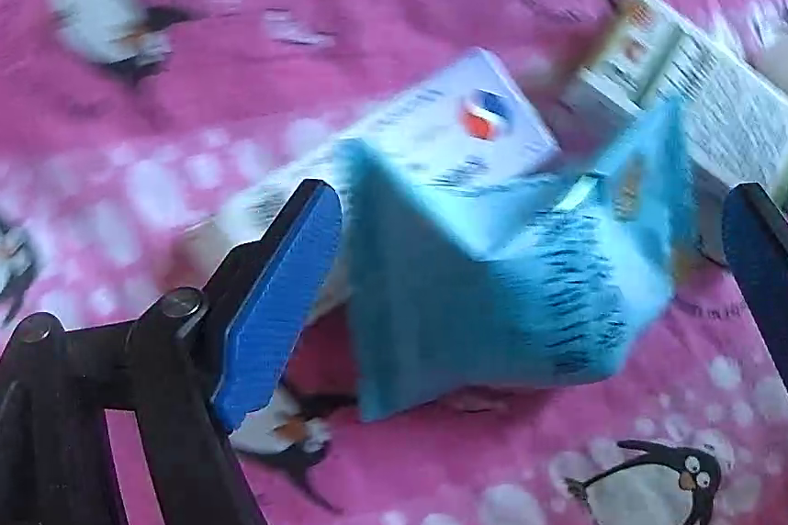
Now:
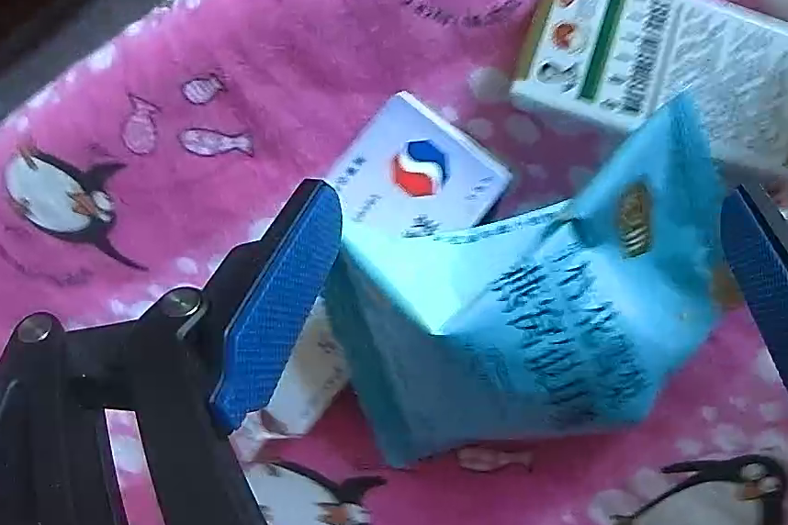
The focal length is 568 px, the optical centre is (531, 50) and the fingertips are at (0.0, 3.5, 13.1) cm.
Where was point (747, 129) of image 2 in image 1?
[751, 170]
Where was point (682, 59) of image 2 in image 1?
[717, 100]
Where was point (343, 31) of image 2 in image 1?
out of view
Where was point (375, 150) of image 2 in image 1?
[448, 87]
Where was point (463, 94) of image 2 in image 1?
[521, 73]
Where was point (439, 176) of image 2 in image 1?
[501, 126]
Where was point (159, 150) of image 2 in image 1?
[235, 17]
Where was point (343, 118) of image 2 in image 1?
[419, 56]
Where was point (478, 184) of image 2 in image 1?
[529, 144]
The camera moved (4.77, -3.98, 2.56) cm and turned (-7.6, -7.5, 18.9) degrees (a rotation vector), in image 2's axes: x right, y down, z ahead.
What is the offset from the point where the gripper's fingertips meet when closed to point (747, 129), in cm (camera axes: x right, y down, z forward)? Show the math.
Same point in image 1: (751, 170)
Lens distortion: large, but it has little effect on this depth
Without the rotation = (751, 170) rotated by (7.6, 7.5, -18.9) degrees = (854, 6)
Disparity in y = 6 - 129 = -123 px
Pixels from centre = 6 - 50 = -44 px
Depth = (focal length * move down - pixels from centre * move ahead) / disparity = (568 * (-3.98) - (-44) * 2.56) / (-123) = (-2260.64 - (-112.64)) / (-123) = -2148 / (-123) = 17.5 cm
Right of the camera ~ 7.1 cm
Down from the camera ~ 2.6 cm
Offset = (right, down, depth) - fingertips = (7.1, 2.6, 17.5) - (0.0, 3.5, 13.1) = (7.1, -0.9, 4.4) cm
Between the fingers? no
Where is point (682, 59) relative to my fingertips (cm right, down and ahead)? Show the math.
Same point in image 1: (717, 100)
Lens distortion: small
Without the rotation = (717, 100) rotated by (7.6, 7.5, -18.9) degrees = (797, -53)
Disparity in x = 797 - 682 = 115 px
Pixels from centre = 797 - 531 = 266 px
Depth = (focal length * move right - pixels from centre * move ahead) / disparity = (568 * 4.77 - 266 * 2.56) / 115 = (2709.36 - 680.96) / 115 = 2028.4 / 115 = 17.6 cm
Right of the camera ~ 4.9 cm
Down from the camera ~ 0.3 cm
Offset = (right, down, depth) - fingertips = (4.9, 0.3, 17.6) - (0.0, 3.5, 13.1) = (4.9, -3.2, 4.5) cm
Between the fingers? no
